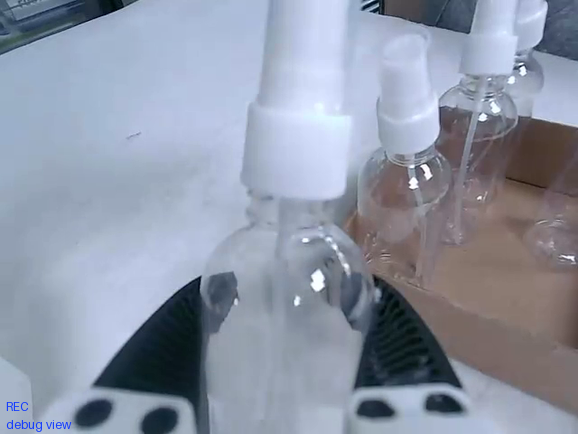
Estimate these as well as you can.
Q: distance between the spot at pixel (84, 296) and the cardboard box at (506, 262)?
27.3 cm
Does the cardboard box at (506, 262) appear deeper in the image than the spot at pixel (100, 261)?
no
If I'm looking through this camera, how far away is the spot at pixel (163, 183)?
36.0 cm
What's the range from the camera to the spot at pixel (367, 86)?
43.3 cm
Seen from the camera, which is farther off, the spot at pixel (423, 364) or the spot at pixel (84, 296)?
the spot at pixel (84, 296)
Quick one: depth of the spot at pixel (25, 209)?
33.7 cm
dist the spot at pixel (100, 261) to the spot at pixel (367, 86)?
30.9 cm
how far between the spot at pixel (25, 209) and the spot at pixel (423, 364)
35.7 cm
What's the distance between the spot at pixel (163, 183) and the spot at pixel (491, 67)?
27.5 cm
